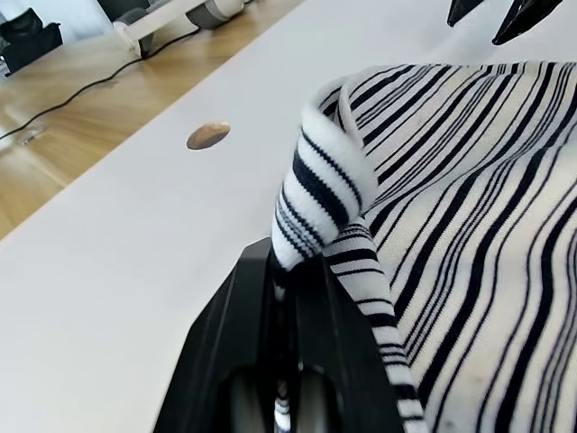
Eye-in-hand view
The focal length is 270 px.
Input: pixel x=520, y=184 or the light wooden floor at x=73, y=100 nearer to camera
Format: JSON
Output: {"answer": "pixel x=520, y=184"}
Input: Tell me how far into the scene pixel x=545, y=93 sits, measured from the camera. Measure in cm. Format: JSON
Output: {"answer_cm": 17.0}
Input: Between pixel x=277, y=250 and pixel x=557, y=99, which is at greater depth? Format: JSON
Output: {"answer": "pixel x=557, y=99"}
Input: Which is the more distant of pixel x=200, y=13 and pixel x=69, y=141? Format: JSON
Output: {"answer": "pixel x=200, y=13"}
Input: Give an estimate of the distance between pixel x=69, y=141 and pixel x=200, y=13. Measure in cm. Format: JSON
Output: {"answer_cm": 35.7}
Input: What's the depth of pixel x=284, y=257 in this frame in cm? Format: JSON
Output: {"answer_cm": 6.8}
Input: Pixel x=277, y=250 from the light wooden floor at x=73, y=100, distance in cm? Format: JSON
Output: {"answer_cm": 65.9}
